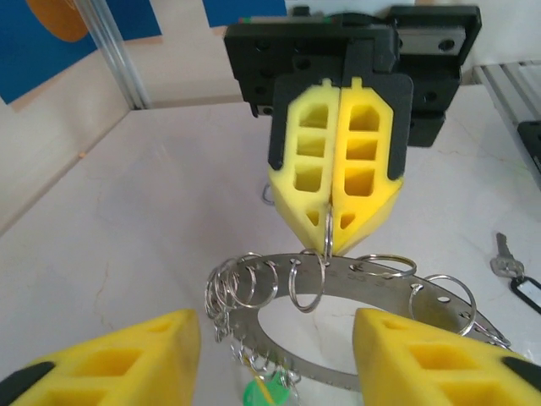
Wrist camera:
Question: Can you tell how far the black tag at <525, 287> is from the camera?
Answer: Approximately 28.4 cm.

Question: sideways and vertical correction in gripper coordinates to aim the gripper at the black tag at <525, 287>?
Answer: 21.7 cm to the right, 11.7 cm down.

